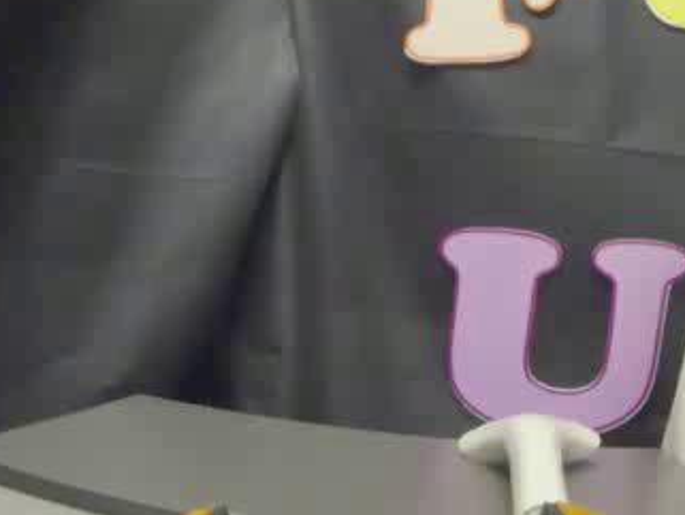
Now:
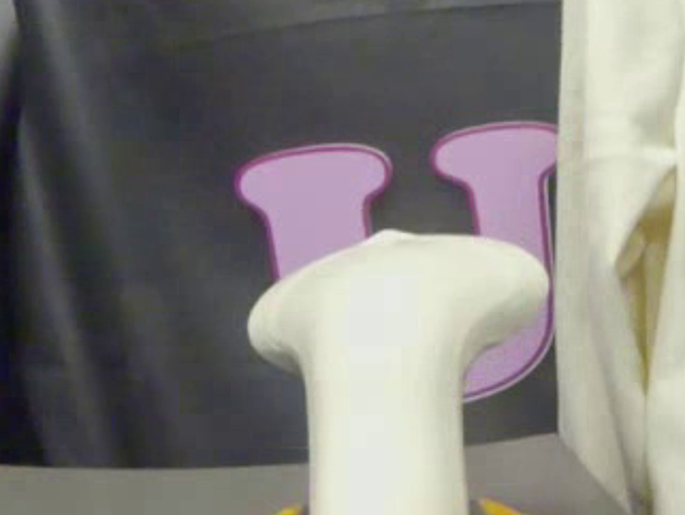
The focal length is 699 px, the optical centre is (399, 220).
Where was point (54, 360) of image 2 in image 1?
[266, 348]
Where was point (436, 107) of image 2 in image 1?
[603, 219]
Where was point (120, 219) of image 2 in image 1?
[338, 251]
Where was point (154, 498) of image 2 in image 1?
[397, 445]
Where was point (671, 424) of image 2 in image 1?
out of view
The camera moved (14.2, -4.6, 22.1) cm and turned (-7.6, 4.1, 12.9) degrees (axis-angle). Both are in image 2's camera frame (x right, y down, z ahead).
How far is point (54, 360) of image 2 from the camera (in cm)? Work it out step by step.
Same point in image 1: (266, 348)
Lens distortion: too large to triangulate
Estimated depth ≈ 59.6 cm
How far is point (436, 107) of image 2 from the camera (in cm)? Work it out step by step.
Same point in image 1: (603, 219)
Lens distortion: too large to triangulate
Estimated depth ≈ 65.9 cm
